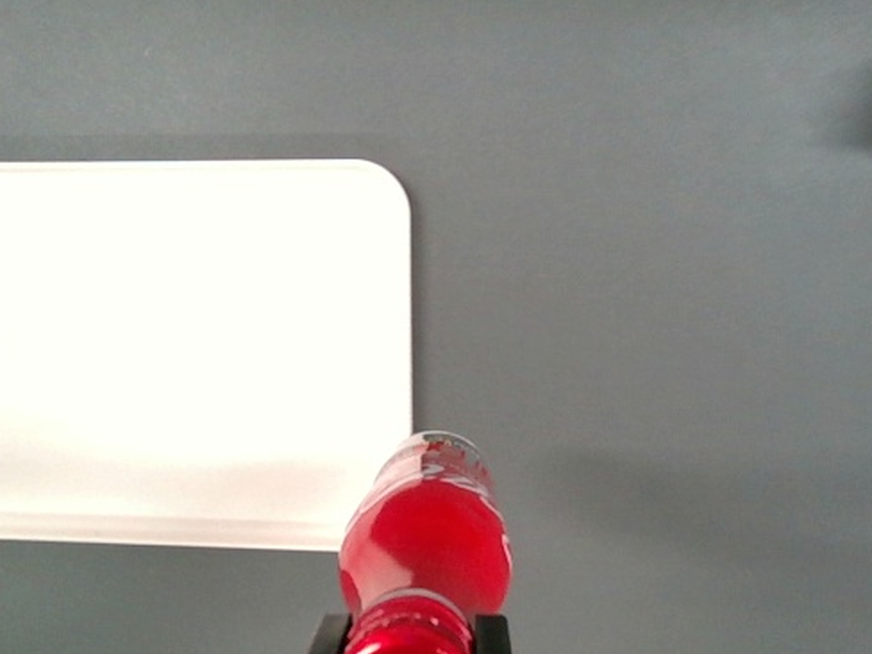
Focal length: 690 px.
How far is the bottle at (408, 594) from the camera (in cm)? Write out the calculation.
Physical size ≈ 4.3 cm
Edge pixels: (343, 593), (504, 596)
Size in the image = √((504 − 343)² + (596 − 593)²) = 161 px
Distance from the camera = focal length × physical size ÷ size in the image = 690 × 4.3 ÷ 161 = 18.4 cm
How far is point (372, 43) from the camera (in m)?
0.43
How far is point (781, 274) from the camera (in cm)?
44.7
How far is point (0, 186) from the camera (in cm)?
46.2
